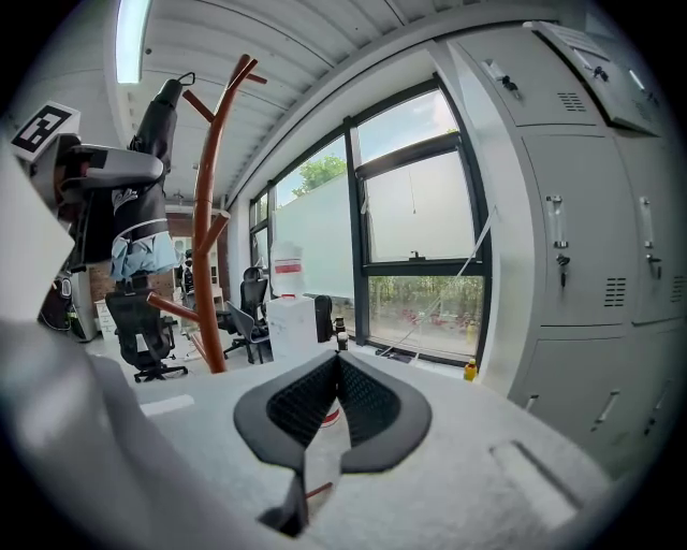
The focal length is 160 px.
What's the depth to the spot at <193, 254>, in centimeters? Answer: 21.1 cm
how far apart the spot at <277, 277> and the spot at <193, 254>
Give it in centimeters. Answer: 98.9 cm
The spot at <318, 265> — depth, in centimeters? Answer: 175.9 cm
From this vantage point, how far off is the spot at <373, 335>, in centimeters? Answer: 140.4 cm
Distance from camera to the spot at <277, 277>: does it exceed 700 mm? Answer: Yes
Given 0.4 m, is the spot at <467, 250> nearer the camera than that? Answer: No
